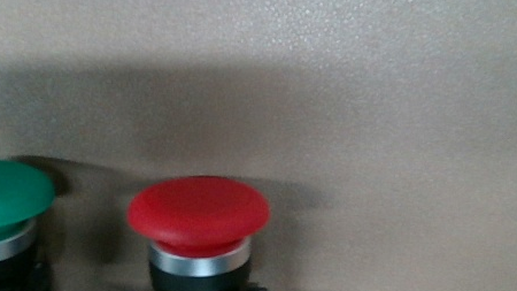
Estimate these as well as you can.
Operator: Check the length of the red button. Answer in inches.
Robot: approx. 1.5 in
